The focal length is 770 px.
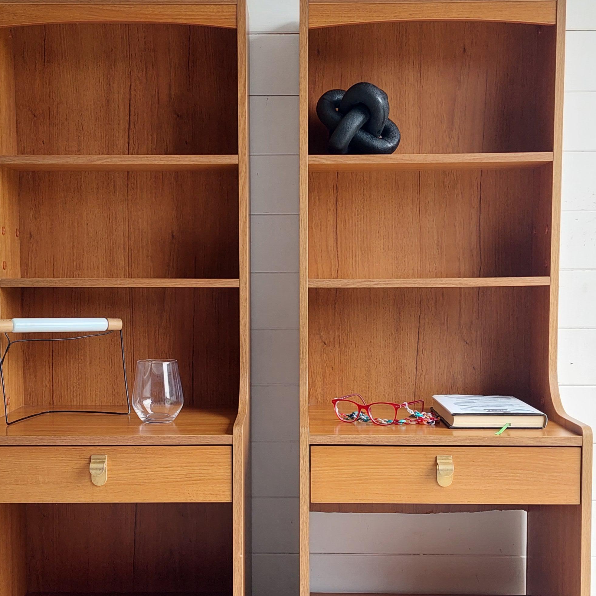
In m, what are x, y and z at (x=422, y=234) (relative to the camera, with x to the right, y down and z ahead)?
(0.33, -0.17, 2.08)

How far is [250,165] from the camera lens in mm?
2107

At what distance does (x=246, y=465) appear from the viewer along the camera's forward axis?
1.94 metres

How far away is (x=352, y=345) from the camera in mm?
2079

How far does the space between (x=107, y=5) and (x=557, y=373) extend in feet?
4.78

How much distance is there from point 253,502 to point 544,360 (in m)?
0.87

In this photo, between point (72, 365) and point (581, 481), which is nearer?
point (581, 481)

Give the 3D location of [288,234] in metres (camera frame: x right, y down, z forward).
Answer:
(-0.03, -0.17, 2.11)

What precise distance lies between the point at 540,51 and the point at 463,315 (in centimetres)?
70

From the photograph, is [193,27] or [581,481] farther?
[193,27]

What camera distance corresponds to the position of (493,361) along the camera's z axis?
2083 millimetres

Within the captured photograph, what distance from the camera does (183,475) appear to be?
5.42 ft

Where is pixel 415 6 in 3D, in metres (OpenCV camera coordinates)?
(0.28, -0.68, 1.86)

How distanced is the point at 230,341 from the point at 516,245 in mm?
809

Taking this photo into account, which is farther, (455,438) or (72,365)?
(72,365)

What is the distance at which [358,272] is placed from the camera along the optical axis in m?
2.07

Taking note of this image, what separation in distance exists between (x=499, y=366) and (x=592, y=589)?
70 cm

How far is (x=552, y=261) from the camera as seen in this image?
1.85 m

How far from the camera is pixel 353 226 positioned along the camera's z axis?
6.81 ft

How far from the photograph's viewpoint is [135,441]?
65.0 inches

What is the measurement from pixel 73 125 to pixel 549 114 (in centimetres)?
122
